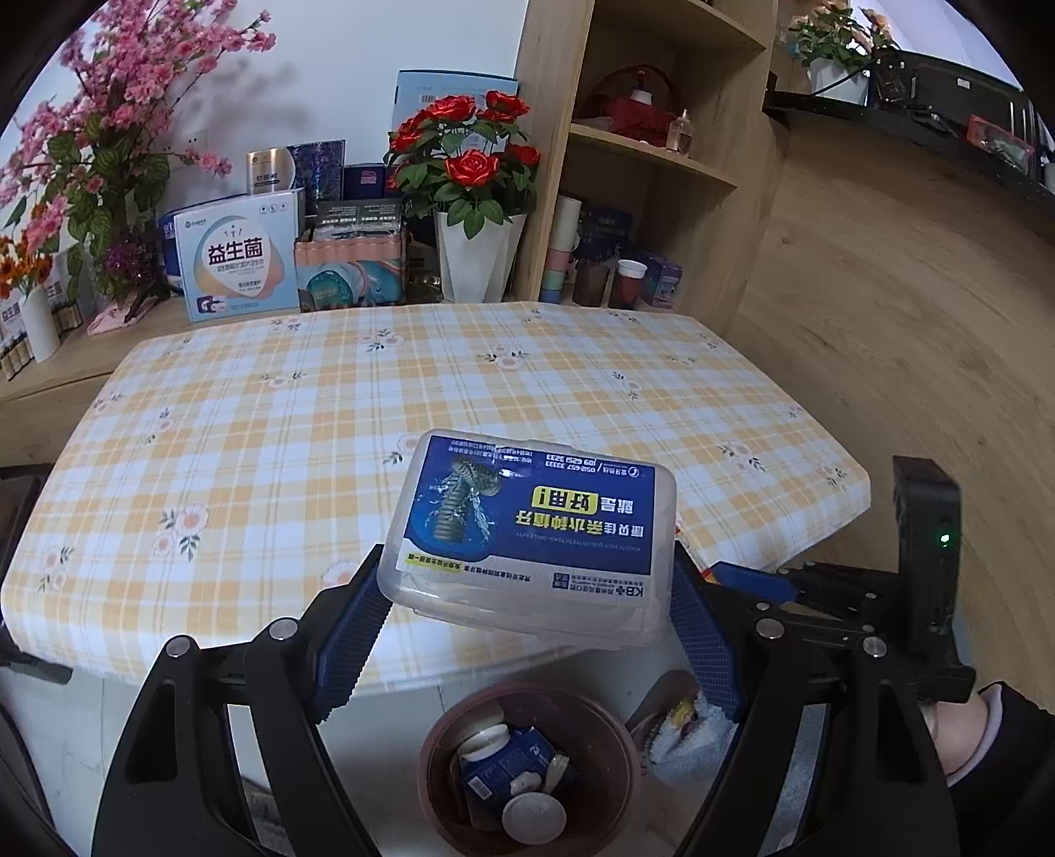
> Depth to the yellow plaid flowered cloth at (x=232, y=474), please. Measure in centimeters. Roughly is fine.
Somewhere near 32 cm.
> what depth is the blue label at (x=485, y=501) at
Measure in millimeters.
Looks like 105 mm.
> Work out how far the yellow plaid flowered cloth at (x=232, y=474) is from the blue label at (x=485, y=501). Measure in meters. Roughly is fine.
0.35 m or so.
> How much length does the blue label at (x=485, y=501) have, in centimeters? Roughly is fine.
About 6 cm.
